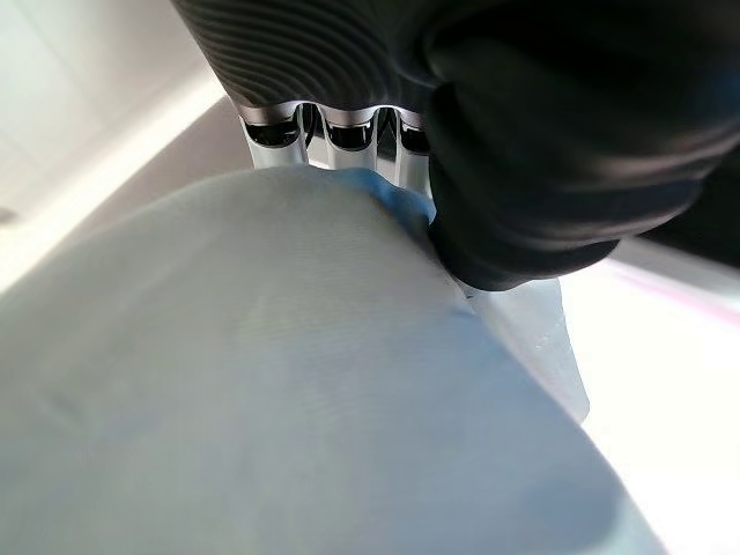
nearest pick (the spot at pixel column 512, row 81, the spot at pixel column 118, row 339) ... the spot at pixel column 512, row 81
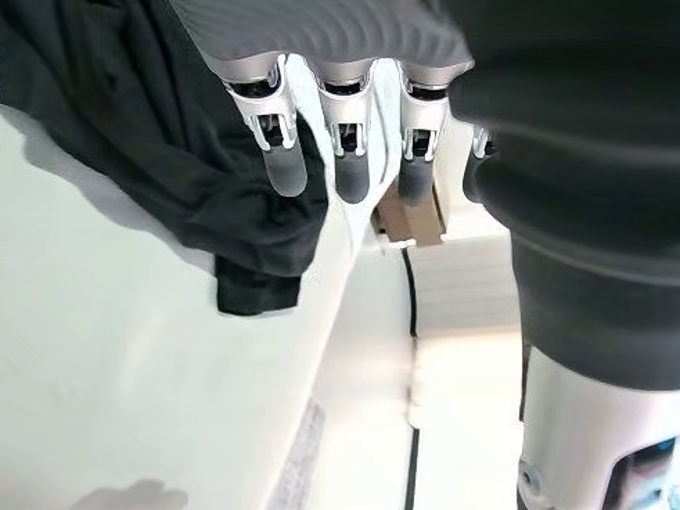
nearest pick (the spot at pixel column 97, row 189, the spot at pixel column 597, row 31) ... the spot at pixel column 597, row 31
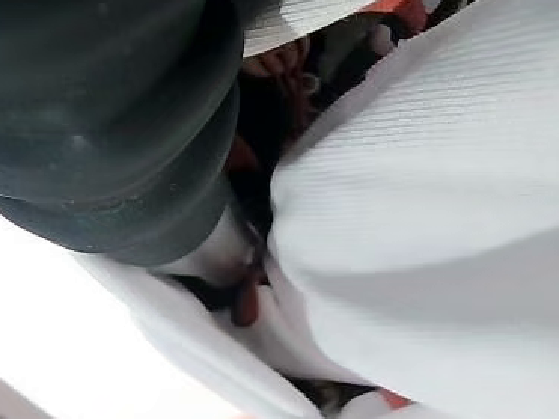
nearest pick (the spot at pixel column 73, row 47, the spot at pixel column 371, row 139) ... the spot at pixel column 73, row 47
